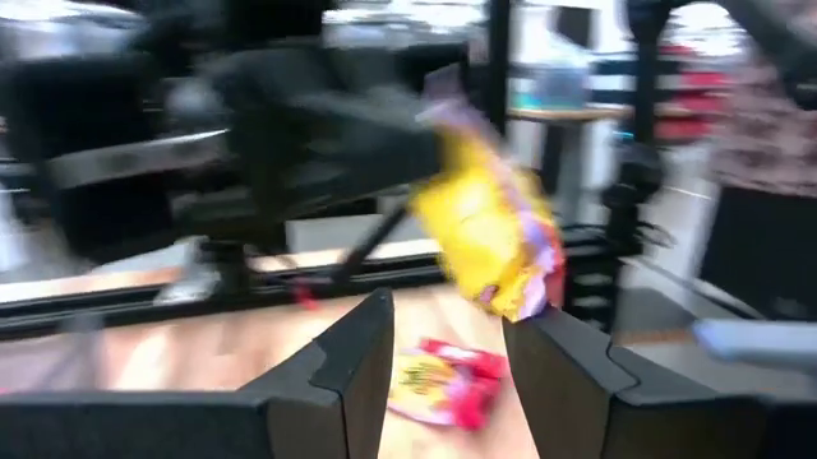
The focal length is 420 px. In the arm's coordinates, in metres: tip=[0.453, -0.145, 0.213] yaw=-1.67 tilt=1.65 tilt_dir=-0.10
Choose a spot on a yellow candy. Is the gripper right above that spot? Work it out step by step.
Yellow candy: at (492, 230)
Where the gripper would land: (450, 305)
Gap right in the image ≈ 0.009 m
Gap up in the image ≈ -0.002 m
Image right, in the arm's axes = (cos(yaw), sin(yaw)) = (cos(-1.67), sin(-1.67)) = (-0.099, -0.995)
Image up, in the arm's axes = (-sin(yaw), cos(yaw)) = (0.995, -0.099)
Move = gap right × image right + gap up × image up = 0.009 × (-0.099, -0.995) + (-0.002) × (0.995, -0.099) = (-0.003, -0.009) m
Goal = tip + move = (0.453, -0.145) + (-0.003, -0.009) = (0.450, -0.154) m
Length of the move = √((-0.003)² + (-0.009)²) = 0.009 m
Lined up (within 0.02 m)? 0.009 < 0.02, so yes
